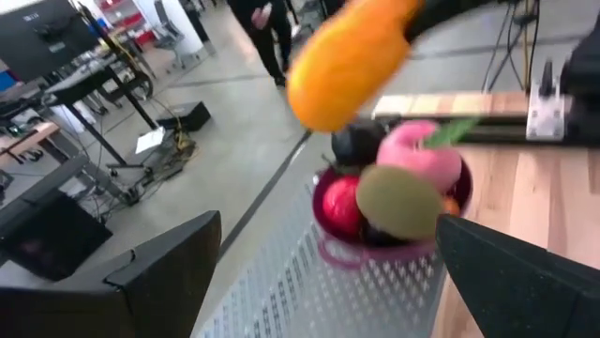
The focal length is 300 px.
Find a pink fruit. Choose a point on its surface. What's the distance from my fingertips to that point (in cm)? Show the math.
Where the fingertips would meet: pixel (330, 225), depth ≈ 11.0 cm
Pink fruit: pixel (434, 163), depth ≈ 25.6 cm
Ahead = object depth - fingertip depth = 25.6 - 11.0 = 14.6 cm
Right of the fingertips ≈ 10.1 cm
Down from the fingertips ≈ -2.6 cm
Distance = sqrt(ahead^2 + right^2 + down^2) = sqrt(14.6^2 + 10.1^2 + (-2.6)^2) = 17.9 cm
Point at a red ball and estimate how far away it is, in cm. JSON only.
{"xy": [340, 207], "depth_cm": 28.8}
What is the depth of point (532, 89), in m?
0.592
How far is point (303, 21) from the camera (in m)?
4.375
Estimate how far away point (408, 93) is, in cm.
236.6
